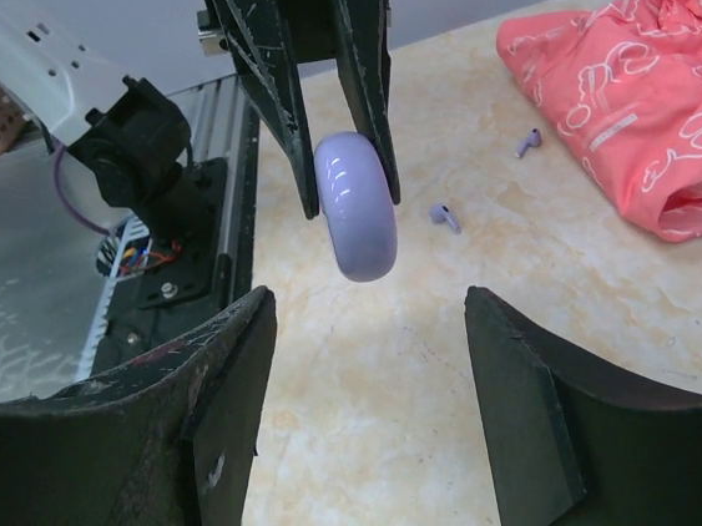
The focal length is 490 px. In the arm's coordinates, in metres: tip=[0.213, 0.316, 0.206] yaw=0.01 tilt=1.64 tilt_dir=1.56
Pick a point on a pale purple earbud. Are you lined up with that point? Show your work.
Pale purple earbud: pixel (439, 213)
Going straight down, the gripper lands at: (451, 489)
Offset right in the image ≈ 0.012 m (as if seen from straight overhead; perspective puts the point's pixel left of the landing spot)
Offset up in the image ≈ 0.214 m
Image right, in the arm's axes = (cos(yaw), sin(yaw)) = (cos(0.01), sin(0.01)) = (1.000, 0.010)
Image up, in the arm's axes = (-sin(yaw), cos(yaw)) = (-0.010, 1.000)
Move = offset right × image right + offset up × image up = 0.012 × (1.000, 0.010) + 0.214 × (-0.010, 1.000) = (0.010, 0.214) m
New position = tip + move = (0.213, 0.316) + (0.010, 0.214) = (0.223, 0.530) m
Length of the move = √(0.010² + 0.214²) = 0.214 m
Lined up (within 0.02 m)? 0.214 ≥ 0.02, so no
